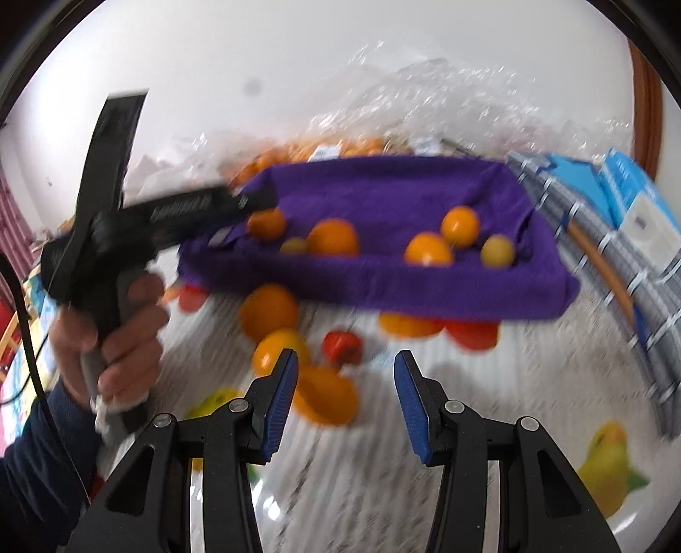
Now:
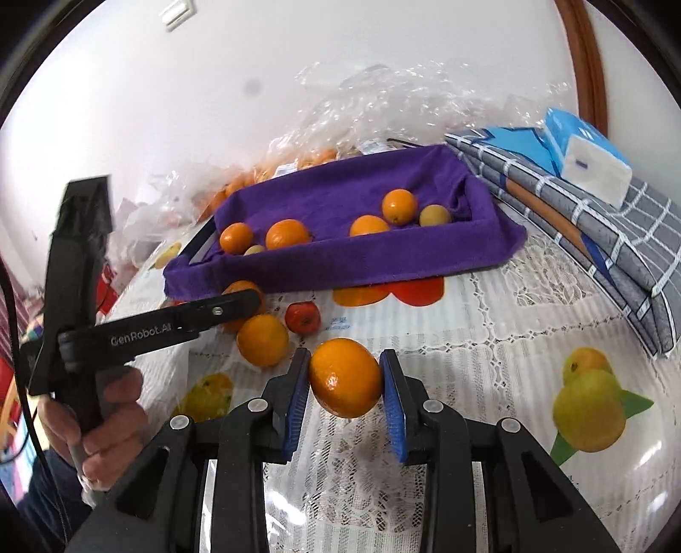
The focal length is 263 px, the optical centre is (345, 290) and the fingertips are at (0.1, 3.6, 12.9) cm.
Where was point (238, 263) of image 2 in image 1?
[271, 264]
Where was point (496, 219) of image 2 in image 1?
[562, 275]
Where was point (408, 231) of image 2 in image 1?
[471, 269]
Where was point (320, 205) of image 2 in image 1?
[364, 203]
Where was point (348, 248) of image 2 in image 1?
[403, 272]
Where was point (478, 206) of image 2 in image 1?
[544, 253]
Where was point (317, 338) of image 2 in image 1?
[356, 368]
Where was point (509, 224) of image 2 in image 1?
[568, 276]
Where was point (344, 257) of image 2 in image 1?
[396, 280]
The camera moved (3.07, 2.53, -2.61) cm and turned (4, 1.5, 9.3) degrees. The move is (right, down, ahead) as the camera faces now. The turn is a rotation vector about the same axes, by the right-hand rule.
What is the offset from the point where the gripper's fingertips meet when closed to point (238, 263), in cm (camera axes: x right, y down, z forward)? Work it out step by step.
In image 1: (271, 264)
Lens distortion: small
Without the rotation = (271, 264) rotated by (-4, -1.5, -9.3) degrees = (262, 295)
Parallax in y = 295 - 263 = 32 px
Pixels from centre = 295 - 290 = 5 px
Depth = (focal length * move down - pixels from centre * move ahead) / parallax = (263 * 2.53 - 5 * (-2.61)) / 32 = (665.39 - (-13.05)) / 32 = 678.44 / 32 = 21.2 cm
Right of the camera ~ -9.2 cm
Down from the camera ~ -2.3 cm
Offset = (right, down, depth) - fingertips = (-9.2, -2.3, 21.2) - (0.1, 3.6, 12.9) = (-9.3, -5.9, 8.3) cm
Is that point where the fingertips would close? no
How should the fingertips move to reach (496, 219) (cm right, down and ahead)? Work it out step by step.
In image 1: (562, 275)
Lens distortion: too large to triangulate
Depth by eye ~ 15.7 cm
Right of the camera ~ 10.5 cm
Down from the camera ~ -4.9 cm
Offset = (right, down, depth) - fingertips = (10.5, -4.9, 15.7) - (0.1, 3.6, 12.9) = (10.4, -8.5, 2.8) cm
Is that point where the fingertips would close? no
